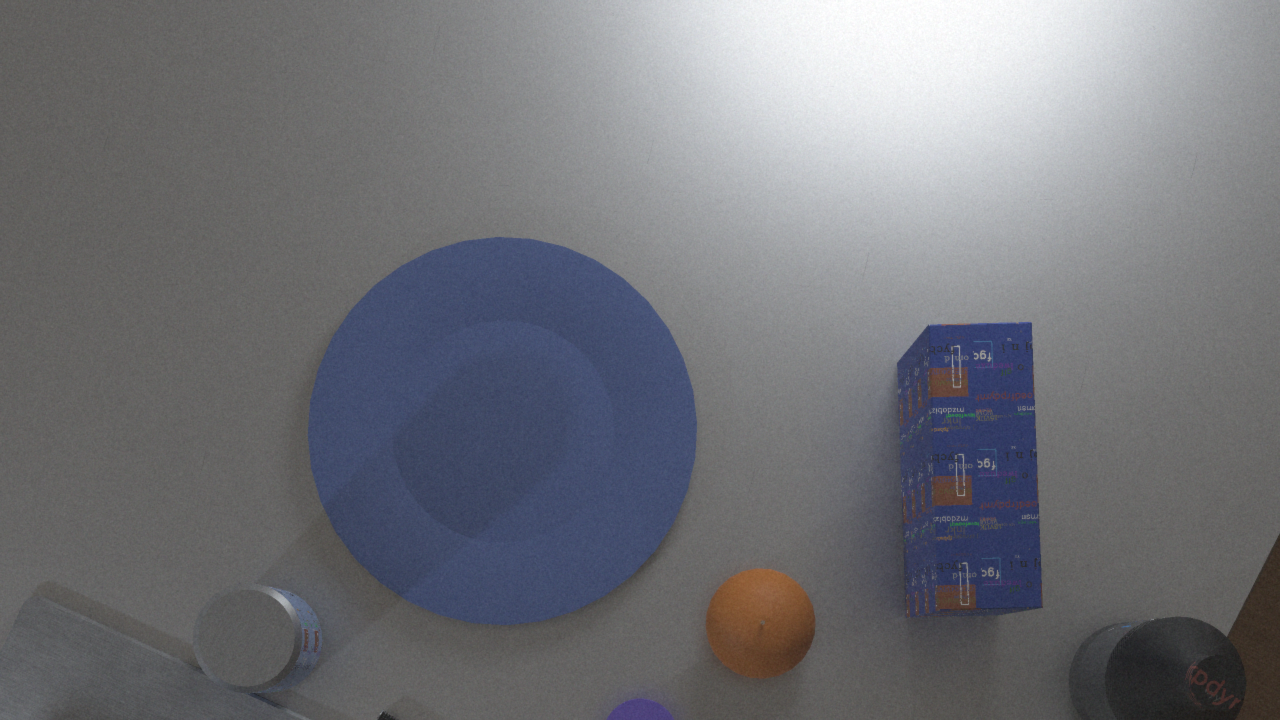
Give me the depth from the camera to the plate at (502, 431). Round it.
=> 6 feet
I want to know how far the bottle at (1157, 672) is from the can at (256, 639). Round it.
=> 2 feet
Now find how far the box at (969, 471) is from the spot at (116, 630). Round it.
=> 2 feet
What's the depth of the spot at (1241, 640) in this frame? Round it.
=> 9 feet
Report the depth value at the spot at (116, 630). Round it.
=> 6 feet
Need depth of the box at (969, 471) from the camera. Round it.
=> 6 feet
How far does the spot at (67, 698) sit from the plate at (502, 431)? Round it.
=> 1 foot
